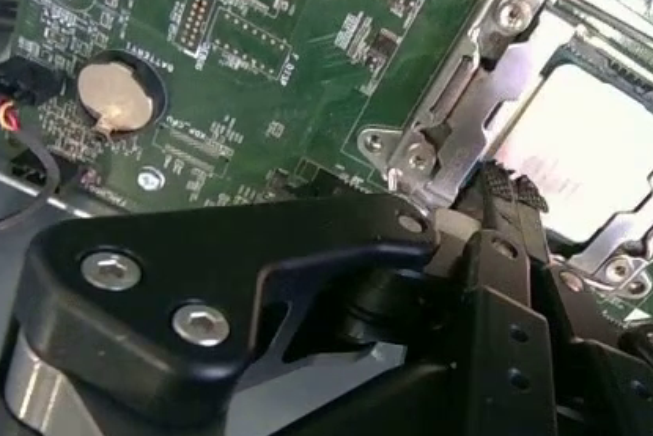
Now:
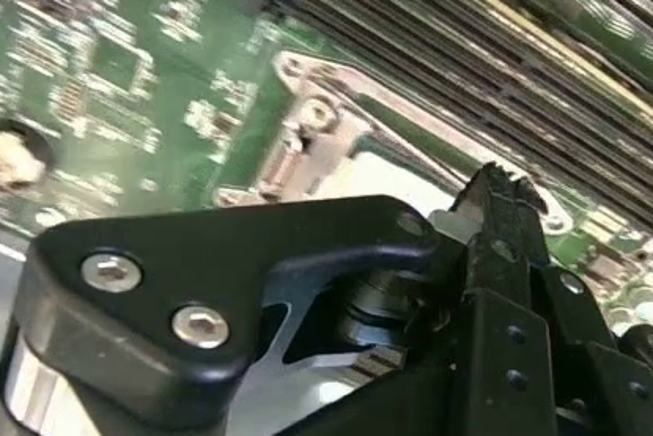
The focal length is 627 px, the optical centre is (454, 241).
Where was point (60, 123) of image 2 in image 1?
[178, 52]
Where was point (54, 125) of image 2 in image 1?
[170, 55]
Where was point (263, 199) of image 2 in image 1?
[424, 136]
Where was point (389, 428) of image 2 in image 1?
on the gripper
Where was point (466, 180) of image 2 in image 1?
out of view
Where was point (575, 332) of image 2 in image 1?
on the gripper
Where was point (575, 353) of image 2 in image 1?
on the gripper
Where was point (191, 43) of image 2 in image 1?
out of view
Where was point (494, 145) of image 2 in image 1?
out of view
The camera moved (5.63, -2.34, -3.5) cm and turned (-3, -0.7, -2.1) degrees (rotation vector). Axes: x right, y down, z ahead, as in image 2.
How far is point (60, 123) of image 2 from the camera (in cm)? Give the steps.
Same point in image 1: (178, 52)
Lens distortion: small
With the camera's turn undone = (178, 52) rotated by (3, 0.7, 2.1) degrees = (190, 7)
Parallax in x = 190 − 60 = 130 px
Pixels from centre = 190 − 454 = -264 px
Depth = (focal length × move right − pixels from centre × move ahead) ÷ parallax = (627 × 5.63 − (-264) × (-3.5)) ÷ 130 = (3530.01 − 924) ÷ 130 = 2606.01 ÷ 130 = 20.0 cm
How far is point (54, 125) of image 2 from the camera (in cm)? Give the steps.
Same point in image 1: (170, 55)
Lens distortion: small
With the camera's turn undone = (170, 55) rotated by (3, 0.7, 2.1) degrees = (182, 9)
Parallax in x = 182 − 54 = 128 px
Pixels from centre = 182 − 454 = -272 px
Depth = (focal length × move right − pixels from centre × move ahead) ÷ parallax = (627 × 5.63 − (-272) × (-3.5)) ÷ 128 = (3530.01 − 952) ÷ 128 = 2578.01 ÷ 128 = 20.1 cm
